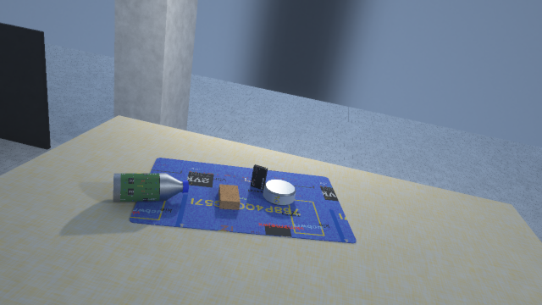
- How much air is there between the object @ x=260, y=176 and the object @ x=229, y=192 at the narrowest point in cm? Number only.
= 5.9
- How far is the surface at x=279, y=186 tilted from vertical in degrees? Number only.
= 90
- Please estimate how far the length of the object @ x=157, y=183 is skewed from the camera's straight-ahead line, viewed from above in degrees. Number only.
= 67
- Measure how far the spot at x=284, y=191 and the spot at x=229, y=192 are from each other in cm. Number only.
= 14.2
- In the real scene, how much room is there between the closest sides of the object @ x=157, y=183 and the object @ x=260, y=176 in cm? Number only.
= 18.5
